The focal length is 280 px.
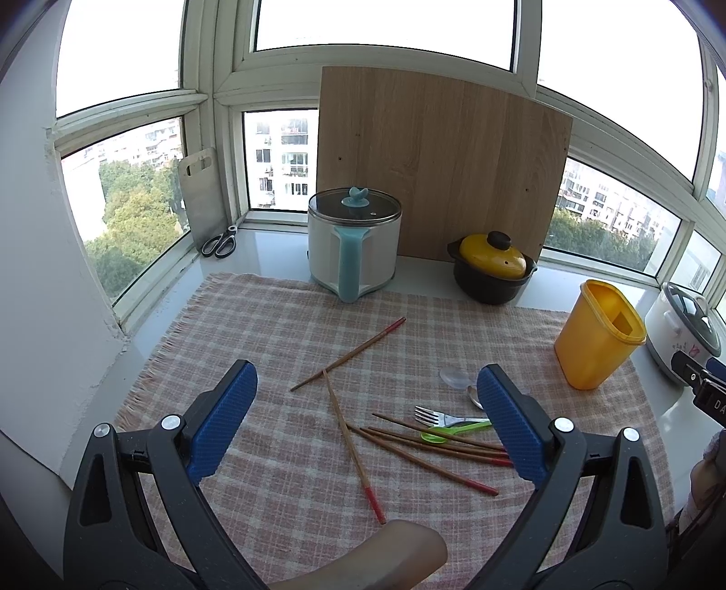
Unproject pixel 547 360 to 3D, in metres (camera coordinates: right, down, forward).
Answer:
(0.325, 0.130, 0.405)

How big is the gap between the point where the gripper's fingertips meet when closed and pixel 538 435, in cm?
8.6

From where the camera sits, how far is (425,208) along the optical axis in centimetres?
57.4

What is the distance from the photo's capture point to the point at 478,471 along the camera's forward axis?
26.6 centimetres

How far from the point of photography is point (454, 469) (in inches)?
10.67

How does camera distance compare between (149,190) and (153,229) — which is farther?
(153,229)

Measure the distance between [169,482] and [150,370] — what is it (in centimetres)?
41.6

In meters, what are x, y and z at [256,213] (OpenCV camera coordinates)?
(-0.303, -0.206, 0.729)

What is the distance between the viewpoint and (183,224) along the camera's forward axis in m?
0.582

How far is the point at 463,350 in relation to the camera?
42.3 cm

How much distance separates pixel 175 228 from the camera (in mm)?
560

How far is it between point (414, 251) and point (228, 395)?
22.92 inches

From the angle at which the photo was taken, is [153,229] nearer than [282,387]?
No

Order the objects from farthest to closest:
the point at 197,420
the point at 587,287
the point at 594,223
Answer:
1. the point at 594,223
2. the point at 587,287
3. the point at 197,420

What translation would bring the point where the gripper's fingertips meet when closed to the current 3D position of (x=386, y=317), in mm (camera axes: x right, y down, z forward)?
(38, 18, 340)

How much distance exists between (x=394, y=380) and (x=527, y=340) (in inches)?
10.44

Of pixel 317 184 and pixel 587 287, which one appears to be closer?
pixel 587 287

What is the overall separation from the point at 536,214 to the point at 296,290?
0.551 m

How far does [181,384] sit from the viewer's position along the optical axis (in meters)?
0.325

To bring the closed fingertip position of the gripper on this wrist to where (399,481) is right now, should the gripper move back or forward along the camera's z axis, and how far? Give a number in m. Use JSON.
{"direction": "forward", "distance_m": 0.130}

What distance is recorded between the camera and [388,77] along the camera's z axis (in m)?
0.432

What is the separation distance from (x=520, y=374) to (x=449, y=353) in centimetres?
12.6

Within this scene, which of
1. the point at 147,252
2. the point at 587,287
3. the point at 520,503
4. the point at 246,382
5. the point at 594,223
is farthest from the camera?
the point at 594,223

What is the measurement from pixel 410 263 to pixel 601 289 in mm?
411

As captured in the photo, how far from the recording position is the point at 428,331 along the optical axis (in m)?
0.452

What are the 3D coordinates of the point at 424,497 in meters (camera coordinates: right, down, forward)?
(0.067, 0.236, 0.244)

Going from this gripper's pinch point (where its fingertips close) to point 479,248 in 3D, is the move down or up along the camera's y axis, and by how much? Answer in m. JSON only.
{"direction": "up", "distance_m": 0.108}
